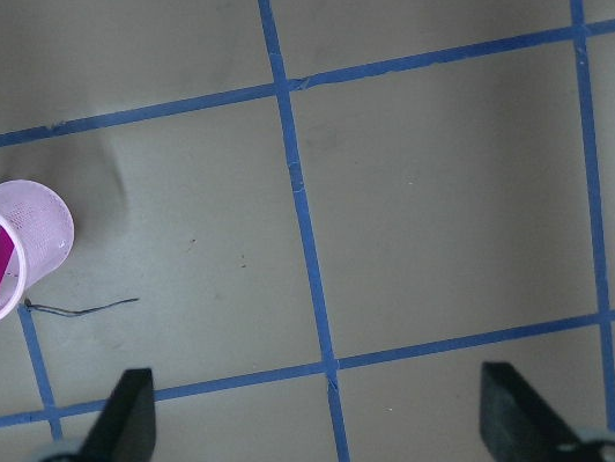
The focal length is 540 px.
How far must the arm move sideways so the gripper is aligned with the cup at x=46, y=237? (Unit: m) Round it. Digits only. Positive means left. +0.18
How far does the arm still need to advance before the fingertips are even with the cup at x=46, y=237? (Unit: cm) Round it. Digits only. 24
